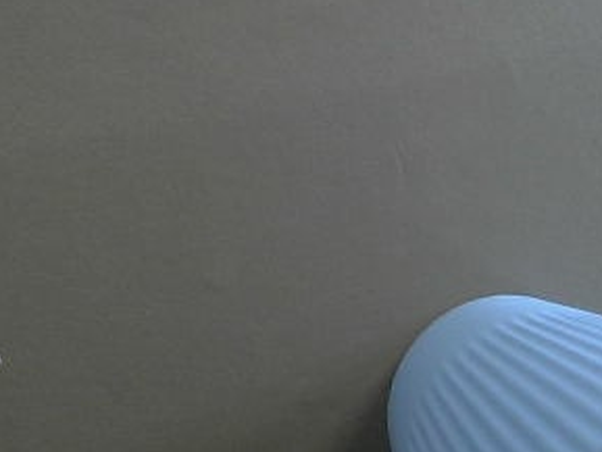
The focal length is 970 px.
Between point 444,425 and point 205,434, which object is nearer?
point 444,425

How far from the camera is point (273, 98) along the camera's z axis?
216 millimetres

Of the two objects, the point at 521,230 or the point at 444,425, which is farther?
the point at 521,230

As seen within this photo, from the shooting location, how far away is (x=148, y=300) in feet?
0.717

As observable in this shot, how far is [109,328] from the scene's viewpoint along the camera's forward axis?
0.218m

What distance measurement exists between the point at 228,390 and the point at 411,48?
0.290 feet

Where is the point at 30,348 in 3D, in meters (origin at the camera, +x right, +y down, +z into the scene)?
(-0.059, 0.027, 0.216)

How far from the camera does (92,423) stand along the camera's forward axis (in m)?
0.221

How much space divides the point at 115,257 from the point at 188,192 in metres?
0.021

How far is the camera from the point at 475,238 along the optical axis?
22.8cm

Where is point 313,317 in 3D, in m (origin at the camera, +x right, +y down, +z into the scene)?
(0.003, 0.021, 0.225)

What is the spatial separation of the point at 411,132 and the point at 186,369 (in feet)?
0.244

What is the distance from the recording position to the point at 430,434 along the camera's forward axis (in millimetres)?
191

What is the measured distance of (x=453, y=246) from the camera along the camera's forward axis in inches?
8.96

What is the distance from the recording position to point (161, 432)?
22.3 cm

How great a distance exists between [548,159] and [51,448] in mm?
131

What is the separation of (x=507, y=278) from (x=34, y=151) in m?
0.112

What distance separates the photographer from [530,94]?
225mm

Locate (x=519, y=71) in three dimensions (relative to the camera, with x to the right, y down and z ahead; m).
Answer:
(0.051, -0.036, 0.224)

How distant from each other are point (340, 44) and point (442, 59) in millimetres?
24
